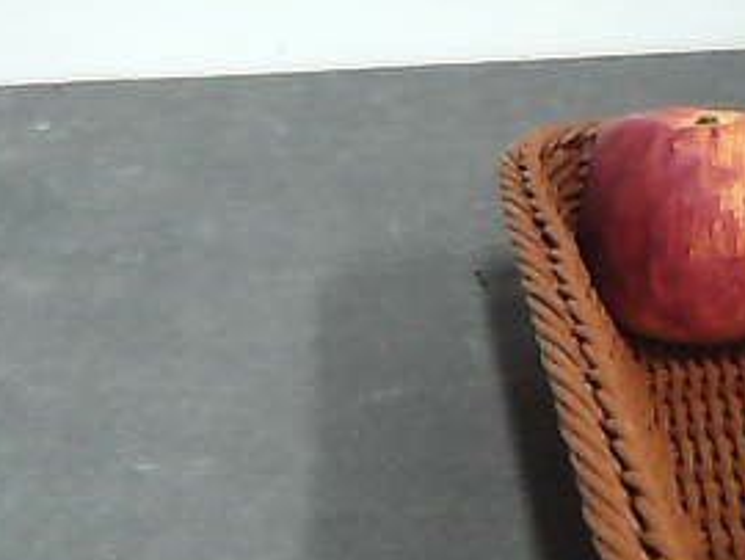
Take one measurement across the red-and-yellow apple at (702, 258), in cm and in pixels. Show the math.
True span ≈ 6.7 cm
Opposite edges: (702, 108), (702, 340)
Span in pixels = 340 − 108 = 232 px
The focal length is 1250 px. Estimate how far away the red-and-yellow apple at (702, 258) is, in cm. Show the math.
Distance from the camera = focal length × true span / span in pixels = 1250 × 6.7 / 232 = 36.1 cm
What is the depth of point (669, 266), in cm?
36.3
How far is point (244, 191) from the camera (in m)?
0.566
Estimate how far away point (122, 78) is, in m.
0.727
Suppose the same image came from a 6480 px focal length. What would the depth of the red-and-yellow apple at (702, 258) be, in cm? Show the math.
Distance from the camera = focal length × true span / span in pixels = 6480 × 6.7 / 232 = 187.1 cm
